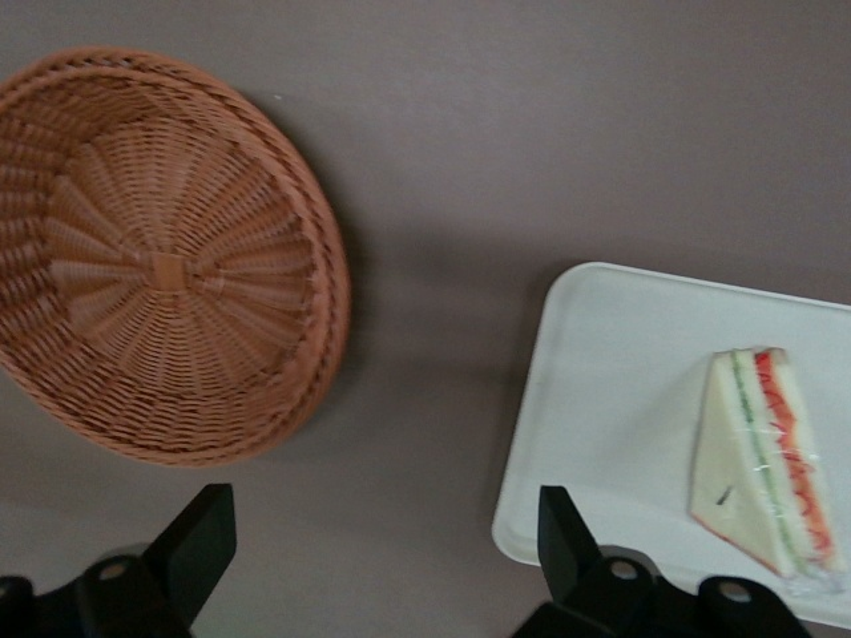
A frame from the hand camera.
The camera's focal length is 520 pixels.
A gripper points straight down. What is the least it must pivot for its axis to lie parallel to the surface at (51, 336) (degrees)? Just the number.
32
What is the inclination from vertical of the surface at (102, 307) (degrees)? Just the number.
89
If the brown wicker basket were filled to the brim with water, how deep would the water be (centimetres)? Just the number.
4.6
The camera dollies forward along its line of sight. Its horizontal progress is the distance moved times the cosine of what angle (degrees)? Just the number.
71
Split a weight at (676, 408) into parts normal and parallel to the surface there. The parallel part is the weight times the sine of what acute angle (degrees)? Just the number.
1
